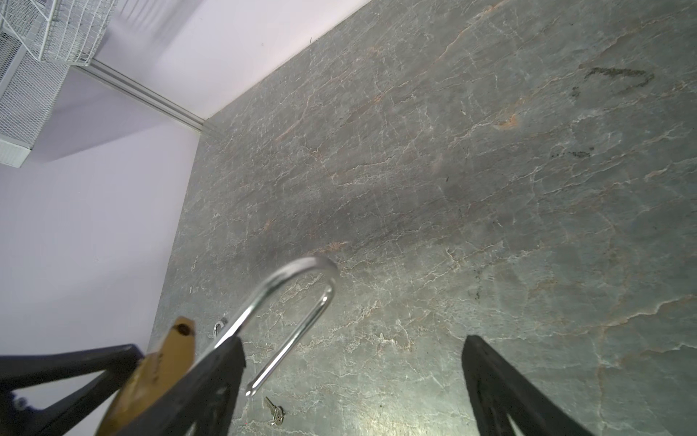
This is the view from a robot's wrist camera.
Which side would I find the small key at (277, 411) on relative to my fingers, left or right? Answer in a sentence. I'd say left.
Tell me whether the jaws would still fall short of the small key at (277, 411) once pushed 60 mm along their axis. yes
To aim at the small key at (277, 411), must I shift up or down in what my camera sees? Tell me briefly. Down in the wrist-cam view.
